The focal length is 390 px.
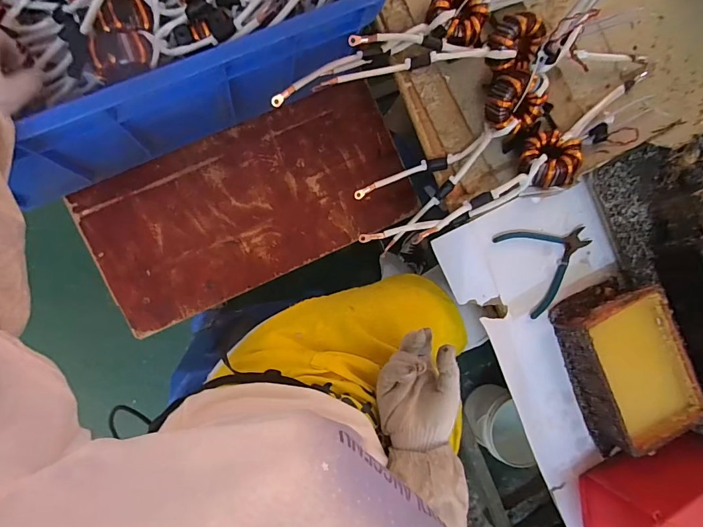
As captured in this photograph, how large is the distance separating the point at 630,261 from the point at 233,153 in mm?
623

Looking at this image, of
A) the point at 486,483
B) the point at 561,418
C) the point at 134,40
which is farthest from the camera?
the point at 486,483

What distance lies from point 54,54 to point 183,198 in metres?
0.231

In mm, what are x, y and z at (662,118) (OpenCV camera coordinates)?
(456, -211, 597)

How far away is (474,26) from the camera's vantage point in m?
0.562

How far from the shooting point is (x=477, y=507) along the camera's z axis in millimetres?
1355

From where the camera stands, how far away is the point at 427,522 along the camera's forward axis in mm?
262

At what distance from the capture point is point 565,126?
61.2 centimetres

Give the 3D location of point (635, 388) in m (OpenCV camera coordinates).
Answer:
(0.409, 0.182, 0.567)

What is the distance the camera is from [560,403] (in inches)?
22.58

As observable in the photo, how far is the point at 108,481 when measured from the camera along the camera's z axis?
0.174 meters

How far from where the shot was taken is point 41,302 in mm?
1130

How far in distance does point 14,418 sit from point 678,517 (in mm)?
669

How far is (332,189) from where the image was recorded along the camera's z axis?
25.64 inches

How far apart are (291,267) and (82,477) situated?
47.4 centimetres

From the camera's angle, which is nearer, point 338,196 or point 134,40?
point 134,40

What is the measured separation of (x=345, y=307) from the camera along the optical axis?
53.1cm

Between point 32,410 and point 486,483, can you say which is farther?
point 486,483

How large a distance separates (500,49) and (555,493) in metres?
0.633

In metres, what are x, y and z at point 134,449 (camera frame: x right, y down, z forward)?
(-0.118, 0.101, 0.207)

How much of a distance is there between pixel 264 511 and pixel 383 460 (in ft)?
0.862

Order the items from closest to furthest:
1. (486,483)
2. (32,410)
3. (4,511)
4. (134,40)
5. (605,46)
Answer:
(4,511) < (32,410) < (134,40) < (605,46) < (486,483)

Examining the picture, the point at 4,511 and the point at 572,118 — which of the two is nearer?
the point at 4,511
